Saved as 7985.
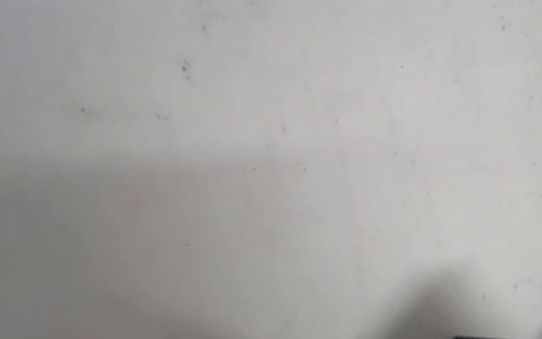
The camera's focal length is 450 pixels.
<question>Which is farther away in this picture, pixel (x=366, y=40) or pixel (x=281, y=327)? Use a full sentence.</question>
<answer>Looking at pixel (x=366, y=40) and pixel (x=281, y=327), the one further back is pixel (x=366, y=40).</answer>
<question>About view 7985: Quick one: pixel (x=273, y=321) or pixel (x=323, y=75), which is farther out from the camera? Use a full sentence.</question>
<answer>Measured from the camera, the farther of pixel (x=323, y=75) and pixel (x=273, y=321) is pixel (x=323, y=75).</answer>
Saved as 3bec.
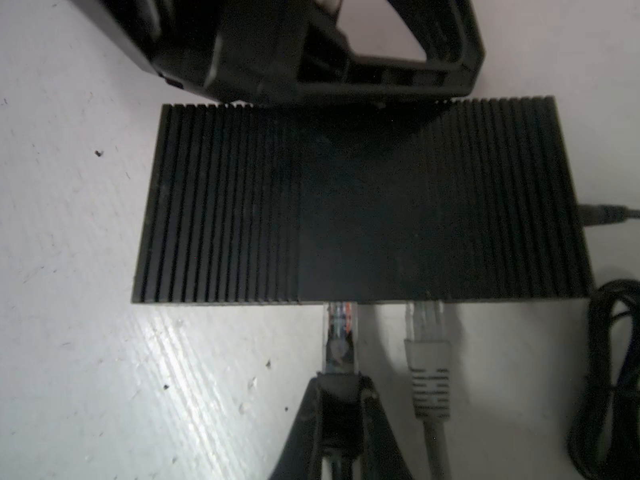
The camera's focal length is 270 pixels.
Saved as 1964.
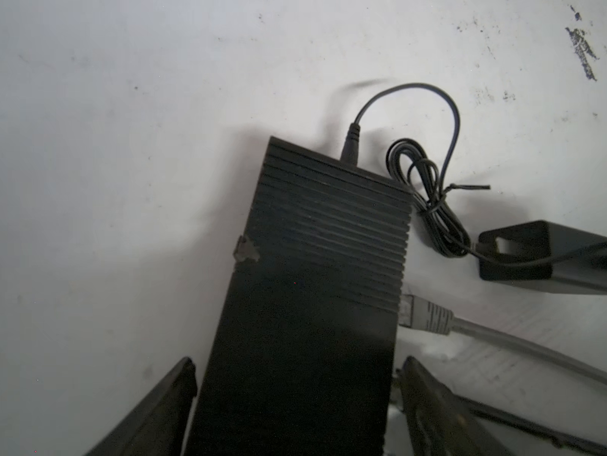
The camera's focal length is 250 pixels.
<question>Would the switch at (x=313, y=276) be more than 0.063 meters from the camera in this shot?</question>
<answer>Yes</answer>
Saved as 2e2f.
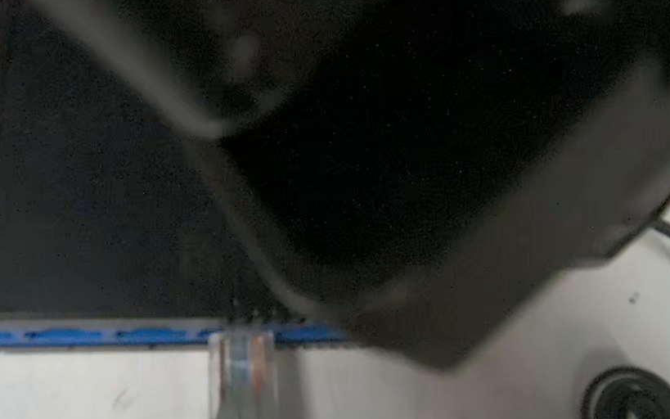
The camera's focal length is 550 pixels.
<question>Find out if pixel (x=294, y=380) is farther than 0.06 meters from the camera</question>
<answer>Yes</answer>
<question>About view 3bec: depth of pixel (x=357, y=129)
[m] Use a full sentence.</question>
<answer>Measured from the camera, pixel (x=357, y=129) is 0.098 meters away.</answer>
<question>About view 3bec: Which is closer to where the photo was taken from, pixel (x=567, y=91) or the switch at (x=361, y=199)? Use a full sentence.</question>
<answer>When pixel (x=567, y=91) and the switch at (x=361, y=199) are compared by distance to the camera, the closer is the switch at (x=361, y=199).</answer>
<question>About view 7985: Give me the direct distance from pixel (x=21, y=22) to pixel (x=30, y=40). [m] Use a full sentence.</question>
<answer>distance from pixel (x=21, y=22) to pixel (x=30, y=40) is roughly 0.005 meters</answer>
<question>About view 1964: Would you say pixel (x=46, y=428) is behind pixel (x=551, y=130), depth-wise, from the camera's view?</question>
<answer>No</answer>
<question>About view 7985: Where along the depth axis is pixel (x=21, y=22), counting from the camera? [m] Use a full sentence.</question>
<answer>From the look of it, pixel (x=21, y=22) is 0.118 meters from the camera.</answer>
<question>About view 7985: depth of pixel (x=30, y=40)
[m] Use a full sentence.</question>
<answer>From the lens, pixel (x=30, y=40) is about 0.117 meters away.</answer>
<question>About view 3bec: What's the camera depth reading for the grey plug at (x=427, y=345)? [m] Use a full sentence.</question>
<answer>Relative to the camera, the grey plug at (x=427, y=345) sits at a depth of 0.087 meters.</answer>
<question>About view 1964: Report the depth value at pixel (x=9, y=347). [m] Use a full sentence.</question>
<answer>In camera coordinates, pixel (x=9, y=347) has a depth of 0.089 meters.</answer>
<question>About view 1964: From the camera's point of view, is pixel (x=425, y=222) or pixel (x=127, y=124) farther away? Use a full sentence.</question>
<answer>Given pixel (x=127, y=124) and pixel (x=425, y=222), the farther one from the lens is pixel (x=425, y=222).</answer>
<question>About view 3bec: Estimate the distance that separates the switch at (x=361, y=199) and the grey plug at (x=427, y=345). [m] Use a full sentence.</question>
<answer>Between the switch at (x=361, y=199) and the grey plug at (x=427, y=345), the distance is 0.051 meters.</answer>
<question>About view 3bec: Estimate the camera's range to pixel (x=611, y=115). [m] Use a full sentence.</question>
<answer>The distance from the camera to pixel (x=611, y=115) is 0.112 meters.</answer>
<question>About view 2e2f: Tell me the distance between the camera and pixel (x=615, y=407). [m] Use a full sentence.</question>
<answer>Relative to the camera, pixel (x=615, y=407) sits at a depth of 0.126 meters.</answer>
